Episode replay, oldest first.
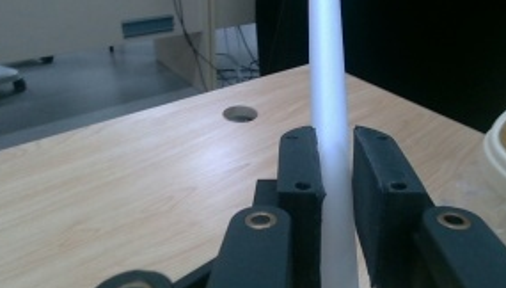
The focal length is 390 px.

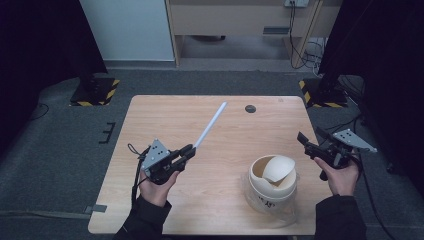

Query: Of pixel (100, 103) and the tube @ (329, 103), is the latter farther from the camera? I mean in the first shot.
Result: Nope.
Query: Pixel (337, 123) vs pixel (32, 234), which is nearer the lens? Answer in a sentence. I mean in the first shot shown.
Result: Pixel (337, 123) sits closer.
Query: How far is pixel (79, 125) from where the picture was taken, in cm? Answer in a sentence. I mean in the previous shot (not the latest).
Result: It's roughly 163.4 centimeters from the lens.
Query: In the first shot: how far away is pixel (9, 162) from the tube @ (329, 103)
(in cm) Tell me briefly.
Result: 44.6 centimeters
